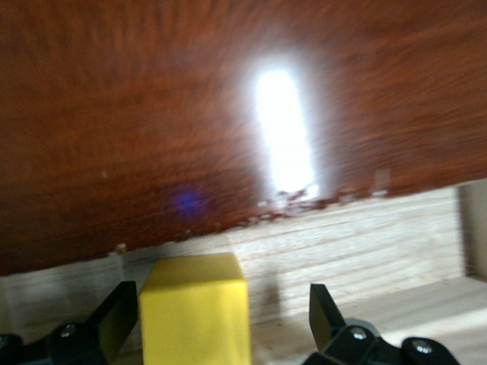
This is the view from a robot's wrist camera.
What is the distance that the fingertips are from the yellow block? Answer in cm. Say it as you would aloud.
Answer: three centimetres
